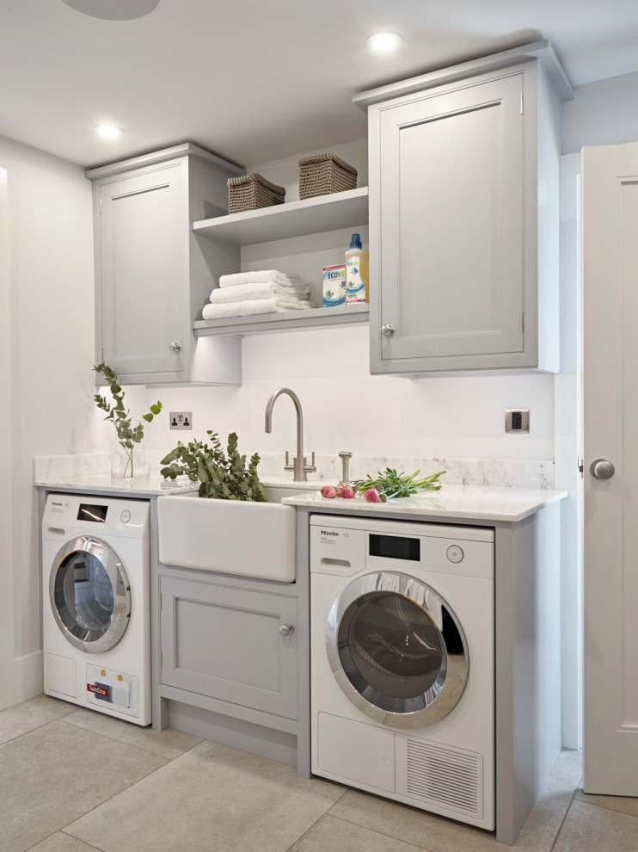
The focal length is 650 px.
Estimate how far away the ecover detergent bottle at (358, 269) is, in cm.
246.7
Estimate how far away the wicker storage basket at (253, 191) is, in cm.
270.5
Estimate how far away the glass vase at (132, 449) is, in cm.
284.2
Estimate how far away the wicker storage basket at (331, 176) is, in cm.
251.0
